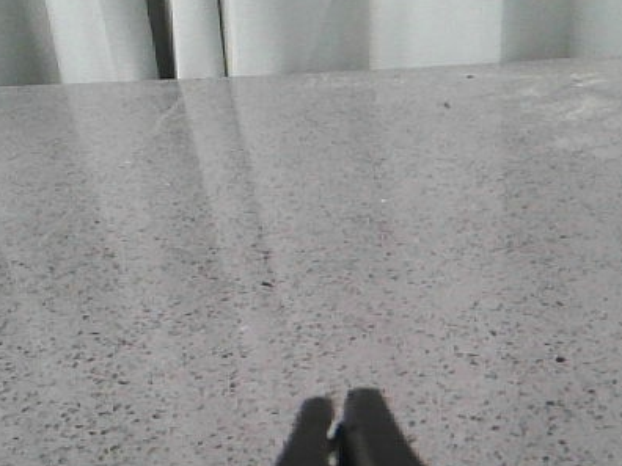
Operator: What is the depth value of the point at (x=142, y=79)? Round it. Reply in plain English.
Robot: The point at (x=142, y=79) sits 68 cm from the camera.
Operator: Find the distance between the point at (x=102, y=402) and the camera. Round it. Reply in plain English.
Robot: The z-distance from the camera to the point at (x=102, y=402) is 27 cm.
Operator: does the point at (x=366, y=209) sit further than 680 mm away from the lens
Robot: no
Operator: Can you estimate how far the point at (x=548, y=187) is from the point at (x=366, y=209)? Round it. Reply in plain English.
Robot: The point at (x=366, y=209) and the point at (x=548, y=187) are 10 cm apart.
